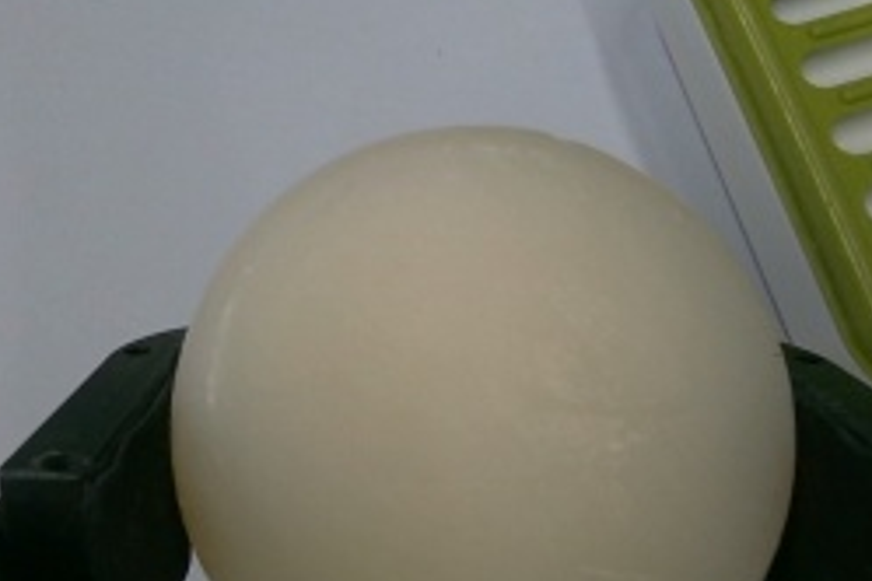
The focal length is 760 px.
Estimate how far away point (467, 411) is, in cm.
7.0
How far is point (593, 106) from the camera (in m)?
0.187
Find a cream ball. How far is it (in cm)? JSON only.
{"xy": [485, 404], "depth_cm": 7.0}
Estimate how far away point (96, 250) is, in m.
0.190
